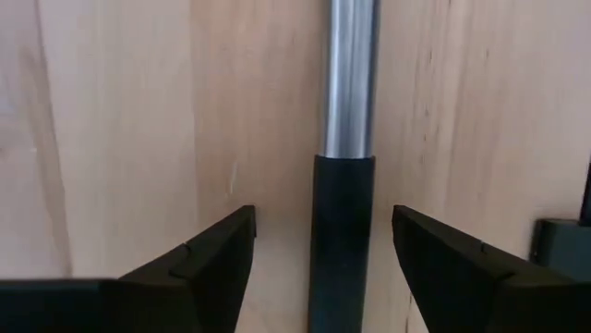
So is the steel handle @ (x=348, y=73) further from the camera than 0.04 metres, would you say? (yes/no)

yes

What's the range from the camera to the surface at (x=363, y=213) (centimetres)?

It's 10.1 centimetres away.

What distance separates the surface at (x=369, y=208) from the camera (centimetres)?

Depth: 10.2 centimetres.

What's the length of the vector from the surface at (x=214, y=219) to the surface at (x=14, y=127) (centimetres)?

7.1 centimetres

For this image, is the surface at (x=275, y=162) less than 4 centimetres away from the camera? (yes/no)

no

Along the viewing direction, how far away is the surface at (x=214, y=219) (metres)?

About 0.111 metres from the camera.

